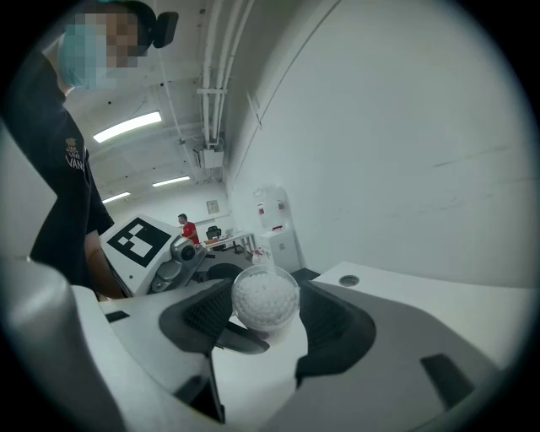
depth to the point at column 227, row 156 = 11.2 ft
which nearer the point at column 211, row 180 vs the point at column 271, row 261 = the point at column 271, row 261
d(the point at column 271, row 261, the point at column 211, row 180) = 15.6 ft
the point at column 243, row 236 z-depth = 8.6 ft
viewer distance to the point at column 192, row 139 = 8.1 ft
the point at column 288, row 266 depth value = 3.8 ft
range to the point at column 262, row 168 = 5.1 ft
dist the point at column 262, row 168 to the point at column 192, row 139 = 7.3 ft
